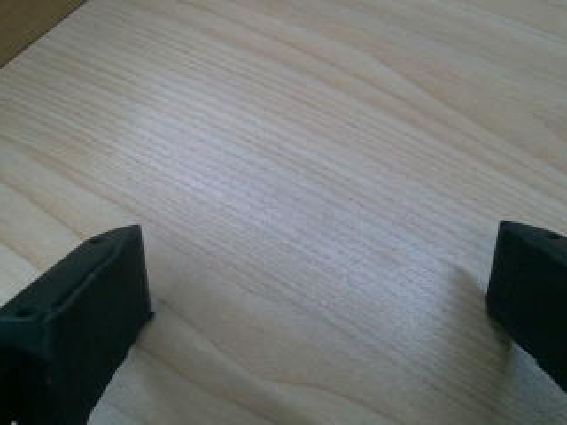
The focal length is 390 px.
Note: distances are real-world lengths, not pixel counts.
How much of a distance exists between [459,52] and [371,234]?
86 millimetres

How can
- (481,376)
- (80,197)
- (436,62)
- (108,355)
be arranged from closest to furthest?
(108,355) < (481,376) < (80,197) < (436,62)

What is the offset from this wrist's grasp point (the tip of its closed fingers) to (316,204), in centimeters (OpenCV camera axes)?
(0.1, -1.1, 0.1)

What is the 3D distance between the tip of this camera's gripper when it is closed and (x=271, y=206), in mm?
16

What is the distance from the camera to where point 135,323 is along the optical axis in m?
0.082

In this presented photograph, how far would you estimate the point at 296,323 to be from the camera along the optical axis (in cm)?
9.7

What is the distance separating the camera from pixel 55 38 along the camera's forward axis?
147 millimetres

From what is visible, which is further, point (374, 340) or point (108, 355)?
point (374, 340)

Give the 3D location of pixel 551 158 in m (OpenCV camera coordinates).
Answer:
(0.085, -0.017, 0.121)

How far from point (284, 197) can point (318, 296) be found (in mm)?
31

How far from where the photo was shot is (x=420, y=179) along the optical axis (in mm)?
117

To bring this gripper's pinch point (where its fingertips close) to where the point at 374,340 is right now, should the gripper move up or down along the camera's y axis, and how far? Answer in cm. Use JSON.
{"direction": "down", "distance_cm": 2.3}

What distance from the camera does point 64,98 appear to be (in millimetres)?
132

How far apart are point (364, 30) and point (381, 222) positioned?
0.083 m

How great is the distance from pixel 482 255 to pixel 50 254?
11.9 cm

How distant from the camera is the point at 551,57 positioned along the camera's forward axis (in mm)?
143

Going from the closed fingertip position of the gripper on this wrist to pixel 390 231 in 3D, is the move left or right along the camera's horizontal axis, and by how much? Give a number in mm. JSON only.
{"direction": "right", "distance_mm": 21}

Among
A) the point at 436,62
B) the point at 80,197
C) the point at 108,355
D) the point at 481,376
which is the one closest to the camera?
the point at 108,355

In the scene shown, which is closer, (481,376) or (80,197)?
(481,376)

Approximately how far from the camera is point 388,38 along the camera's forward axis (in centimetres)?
14.8

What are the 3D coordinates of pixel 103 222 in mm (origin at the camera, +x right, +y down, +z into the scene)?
(-51, 3, 110)

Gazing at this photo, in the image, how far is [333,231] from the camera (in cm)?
10.9

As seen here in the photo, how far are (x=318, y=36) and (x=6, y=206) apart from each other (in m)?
0.121

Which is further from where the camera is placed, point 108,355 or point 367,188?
point 367,188

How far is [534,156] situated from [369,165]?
5.3 centimetres

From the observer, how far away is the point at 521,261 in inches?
3.06

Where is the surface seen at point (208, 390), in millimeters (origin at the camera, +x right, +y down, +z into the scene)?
(-18, 42, 89)
